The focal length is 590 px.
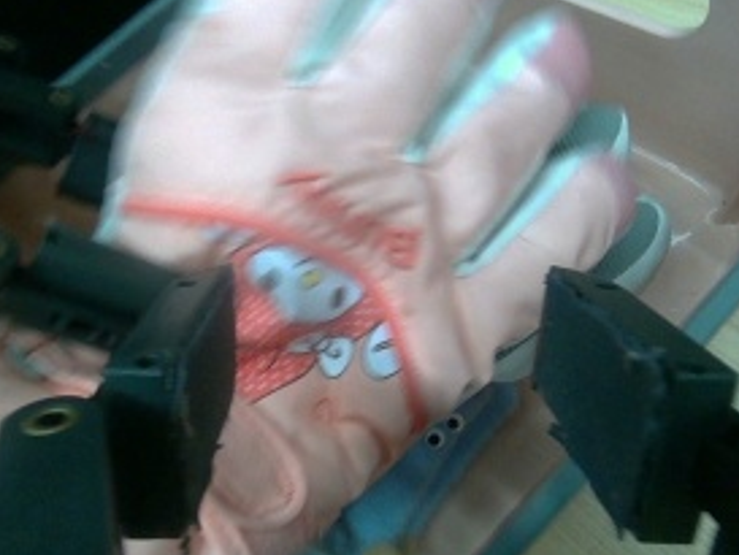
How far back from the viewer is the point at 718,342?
0.193m

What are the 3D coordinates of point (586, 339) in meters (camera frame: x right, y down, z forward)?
(0.030, 0.009, 0.084)

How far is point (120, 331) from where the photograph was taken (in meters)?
0.100

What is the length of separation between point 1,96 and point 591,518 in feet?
0.641

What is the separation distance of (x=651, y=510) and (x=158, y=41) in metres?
0.202

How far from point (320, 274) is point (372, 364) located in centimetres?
2.3

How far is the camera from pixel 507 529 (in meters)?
0.102

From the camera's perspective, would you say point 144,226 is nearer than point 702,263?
Yes

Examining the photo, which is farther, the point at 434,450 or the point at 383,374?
the point at 434,450

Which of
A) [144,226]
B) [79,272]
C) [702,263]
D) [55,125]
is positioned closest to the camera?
[79,272]

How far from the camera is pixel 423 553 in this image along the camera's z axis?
0.181m

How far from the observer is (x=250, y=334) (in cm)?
11.9

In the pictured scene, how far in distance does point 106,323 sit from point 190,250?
2.4 centimetres

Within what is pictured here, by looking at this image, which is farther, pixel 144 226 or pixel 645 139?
pixel 645 139

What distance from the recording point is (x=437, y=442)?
0.605ft

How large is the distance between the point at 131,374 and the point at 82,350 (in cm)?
5.4

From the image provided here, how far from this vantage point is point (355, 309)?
13.3 cm

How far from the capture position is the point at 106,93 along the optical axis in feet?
0.654

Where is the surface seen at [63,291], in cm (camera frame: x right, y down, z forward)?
(-5.2, 0.2, 9.6)

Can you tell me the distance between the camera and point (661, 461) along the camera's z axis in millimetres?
68

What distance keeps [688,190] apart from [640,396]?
17.1 cm

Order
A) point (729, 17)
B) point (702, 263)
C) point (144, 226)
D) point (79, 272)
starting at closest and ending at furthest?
point (79, 272) < point (144, 226) < point (729, 17) < point (702, 263)

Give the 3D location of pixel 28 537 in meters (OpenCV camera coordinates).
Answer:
(-0.028, 0.021, 0.046)
